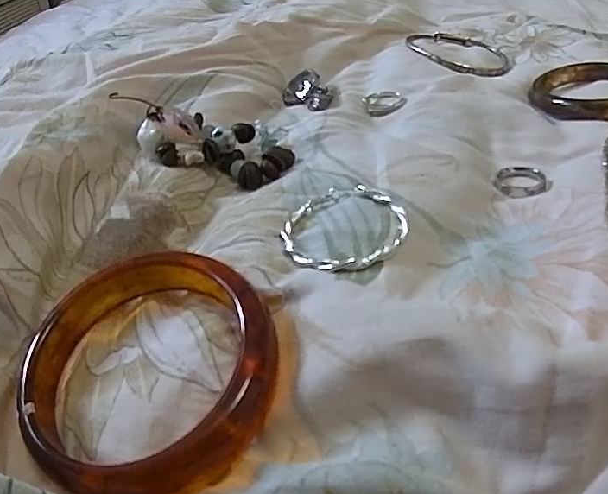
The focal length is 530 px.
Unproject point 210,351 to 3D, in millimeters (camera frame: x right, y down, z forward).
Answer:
(-25, 26, 136)

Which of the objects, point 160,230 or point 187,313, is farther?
point 160,230

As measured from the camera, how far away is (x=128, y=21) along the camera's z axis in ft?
1.419

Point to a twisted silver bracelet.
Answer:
[345, 229]

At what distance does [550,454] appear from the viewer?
103 mm

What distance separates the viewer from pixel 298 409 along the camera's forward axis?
120mm

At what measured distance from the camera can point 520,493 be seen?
10.0 cm

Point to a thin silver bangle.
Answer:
(459, 53)

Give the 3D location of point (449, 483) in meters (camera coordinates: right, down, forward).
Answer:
(0.031, 0.050, 0.102)

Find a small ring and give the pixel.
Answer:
(522, 180)

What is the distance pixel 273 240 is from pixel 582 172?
127 millimetres

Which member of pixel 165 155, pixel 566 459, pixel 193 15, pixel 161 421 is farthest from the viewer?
pixel 193 15

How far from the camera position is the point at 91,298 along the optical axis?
15.6 cm

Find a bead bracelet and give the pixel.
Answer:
(223, 144)

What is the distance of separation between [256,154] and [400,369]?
0.439ft

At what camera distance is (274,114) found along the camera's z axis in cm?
26.4

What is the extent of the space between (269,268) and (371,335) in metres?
0.046

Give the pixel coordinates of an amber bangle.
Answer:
[148, 378]

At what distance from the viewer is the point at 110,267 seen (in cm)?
16.1

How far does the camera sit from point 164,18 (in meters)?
0.442

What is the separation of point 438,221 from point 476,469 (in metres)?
0.089

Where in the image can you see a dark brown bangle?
(594, 93)

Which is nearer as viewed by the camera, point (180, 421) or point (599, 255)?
point (180, 421)
